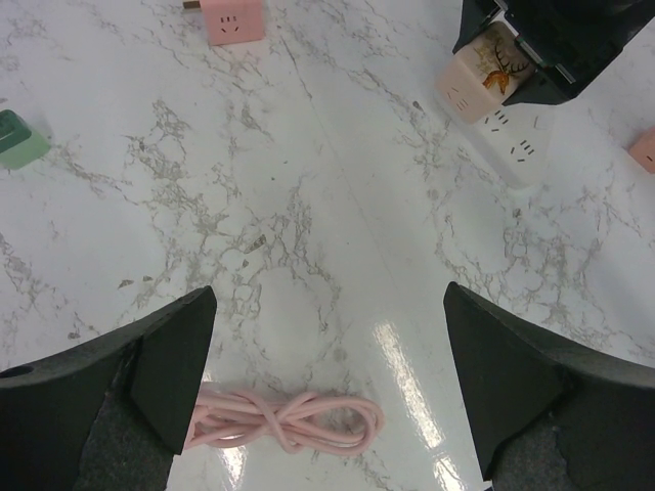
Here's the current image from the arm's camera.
To protect a centred gripper from the white power strip, on which side should a bumper pad go, right or left?
Answer:
right
If the box drawn around the green block at column 24, row 145 is expanded until it covers the white power strip too, which vertical edge of the box stays where it was, the left or right one?
Answer:
left
In a horizontally flipped copy of this image, which side of the green block at column 24, row 145 would the small pink block at column 235, row 20 be on, left or right?
Answer:
left
